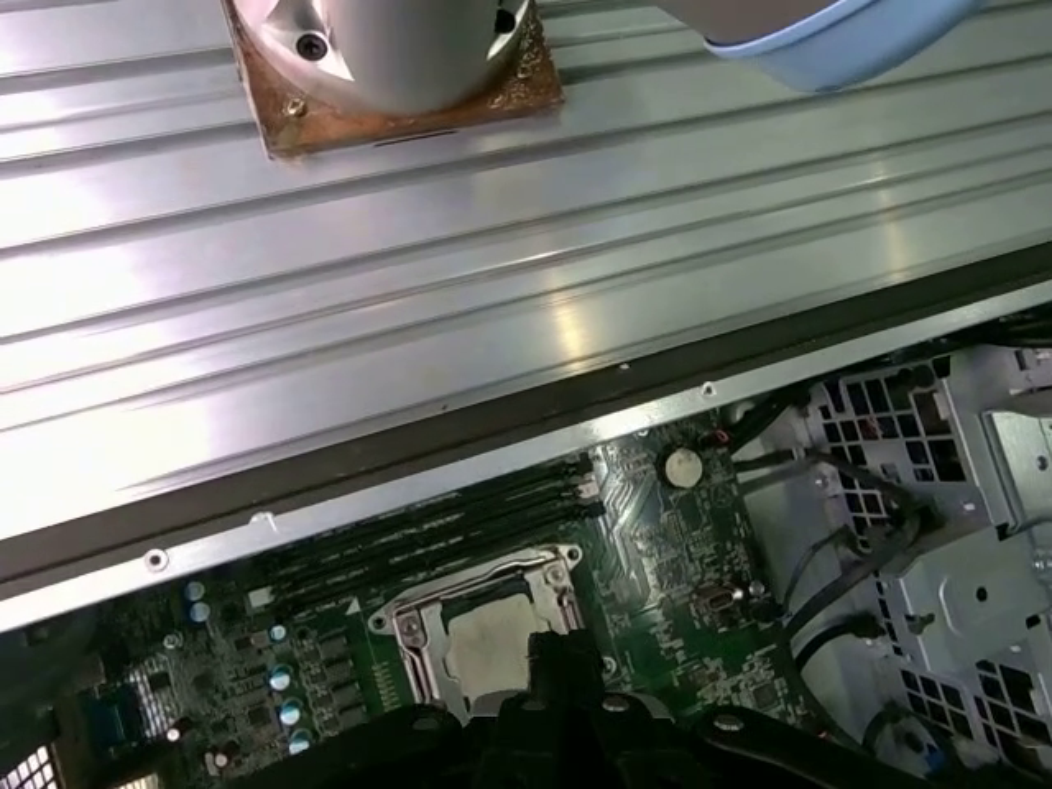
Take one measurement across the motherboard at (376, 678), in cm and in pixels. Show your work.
Actual span ≈ 30.9 cm
Edge pixels: (98, 760), (763, 566)
Span in pixels = √((763 − 98)² + (760 − 566)²) = 693 px
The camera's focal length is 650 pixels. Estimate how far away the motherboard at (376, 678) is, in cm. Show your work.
Depth = focal length × actual span / span in pixels = 650 × 30.9 / 693 = 29.0 cm
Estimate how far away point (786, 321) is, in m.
0.181
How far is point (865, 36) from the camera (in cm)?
18.3
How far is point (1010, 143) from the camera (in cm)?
43.7
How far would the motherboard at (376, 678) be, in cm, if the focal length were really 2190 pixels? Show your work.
Depth = focal length × actual span / span in pixels = 2190 × 30.9 / 693 = 97.6 cm
